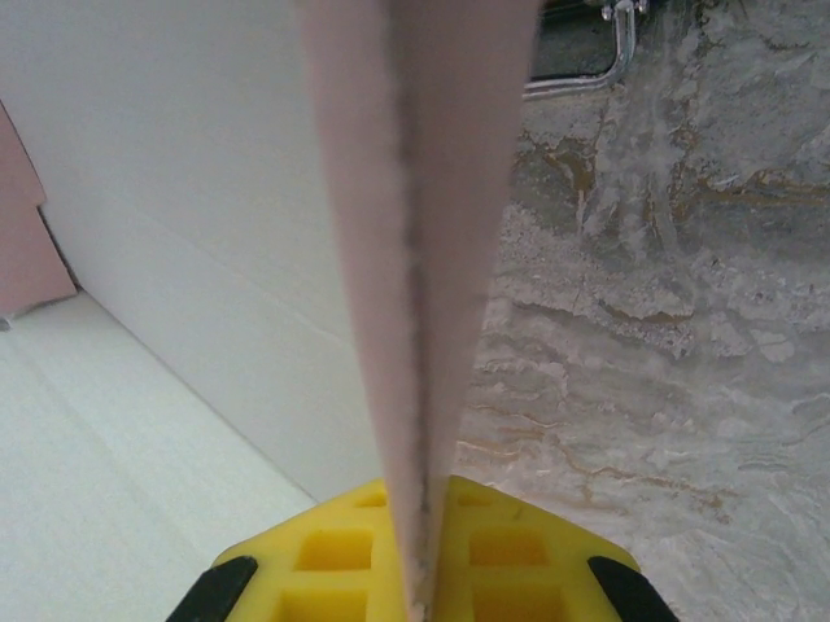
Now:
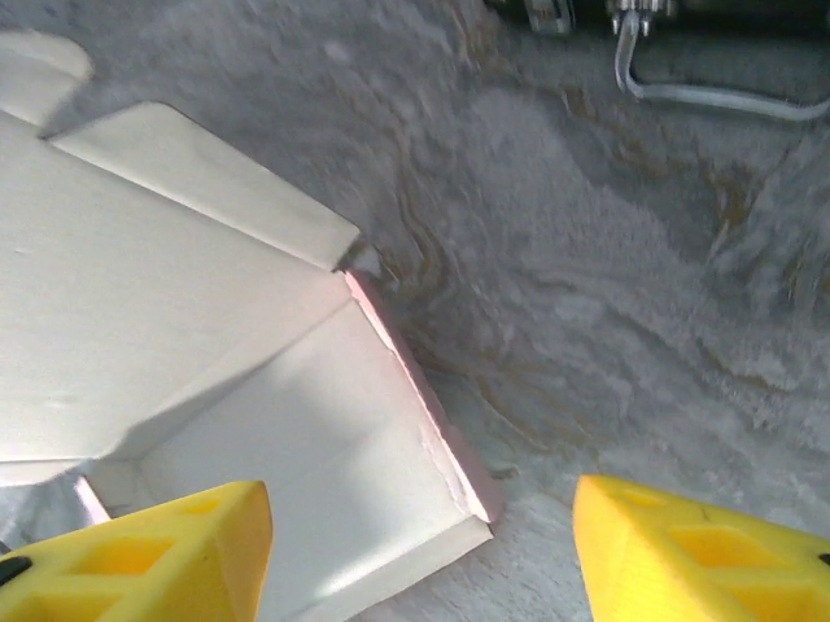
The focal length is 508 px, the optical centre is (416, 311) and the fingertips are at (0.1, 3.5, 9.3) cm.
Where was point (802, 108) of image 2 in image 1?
[597, 77]
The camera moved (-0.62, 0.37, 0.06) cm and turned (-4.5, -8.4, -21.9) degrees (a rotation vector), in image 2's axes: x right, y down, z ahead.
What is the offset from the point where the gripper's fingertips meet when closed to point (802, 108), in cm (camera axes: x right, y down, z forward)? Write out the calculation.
Match in image 1: (597, 77)
Lens distortion: small
With the camera's turn undone = (597, 77) rotated by (4.5, 8.4, 21.9) degrees = (787, 117)
Shift in x = 787 - 802 = -15 px
Pixels from centre = 787 - 416 = 371 px
Depth = (focal length × move right - pixels from centre × move ahead) / shift = (508 × (-0.62) - 371 × 0.06) / (-15) = (-314.96 - 22.26) / (-15) = -337.22 / (-15) = 22.5 cm
Right of the camera ≈ 17.3 cm
Down from the camera ≈ -9.1 cm
From the fingertips = (right, down, depth) - fingertips = (17.3, -9.1, 22.5) - (0.1, 3.5, 9.3) = (17.2, -12.6, 13.2) cm
Would closing now pinch that exact spot? no
